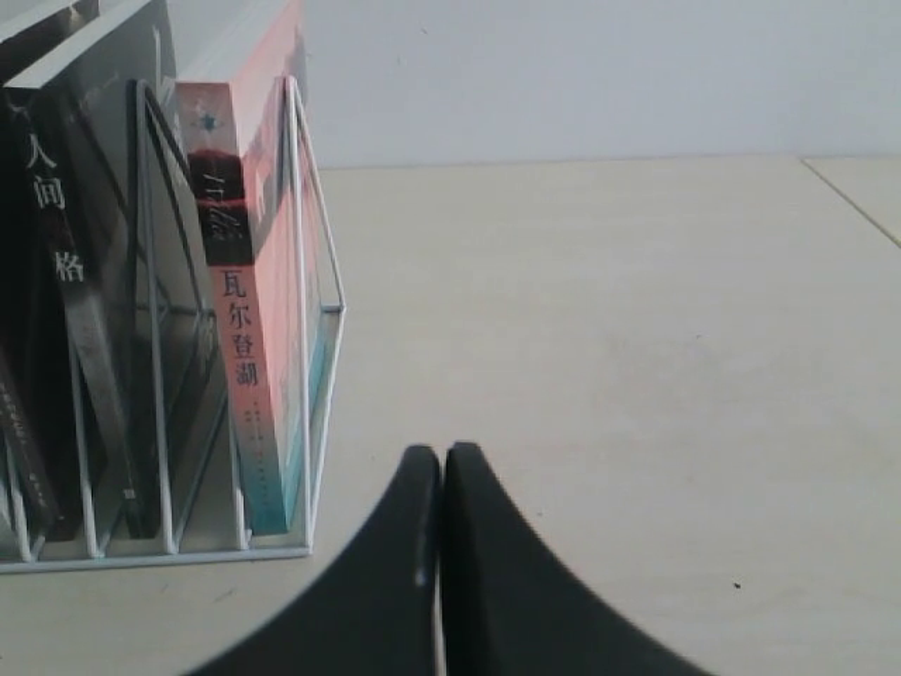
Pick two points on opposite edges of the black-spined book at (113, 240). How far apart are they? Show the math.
Actual size ~ 22.1 cm
Edges: (82, 30), (157, 531)
Size in the image = sqrt((157 - 82)**2 + (531 - 30)**2) = 507 px
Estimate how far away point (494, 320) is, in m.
0.470
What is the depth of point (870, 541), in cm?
32.5
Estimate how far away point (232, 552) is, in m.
0.322
